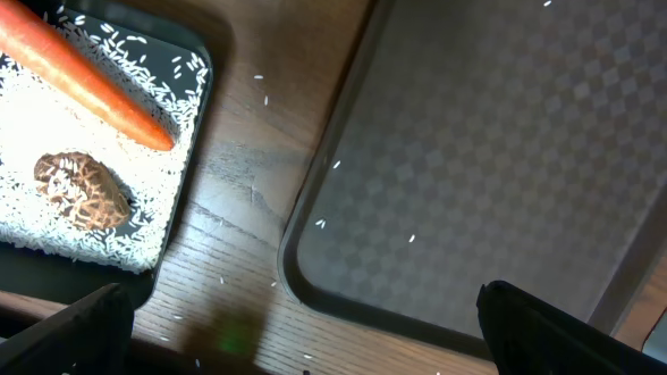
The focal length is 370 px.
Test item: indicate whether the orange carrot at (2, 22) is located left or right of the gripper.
Left, as far as I can tell.
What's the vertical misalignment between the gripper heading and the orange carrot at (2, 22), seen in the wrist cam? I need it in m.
The orange carrot at (2, 22) is 0.057 meters up.
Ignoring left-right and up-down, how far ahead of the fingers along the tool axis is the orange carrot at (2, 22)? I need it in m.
It's 0.151 meters.
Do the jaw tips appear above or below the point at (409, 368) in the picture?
The jaw tips appear above the point at (409, 368) in the picture.
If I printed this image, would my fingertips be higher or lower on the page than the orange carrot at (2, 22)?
The fingertips are lower in the image.
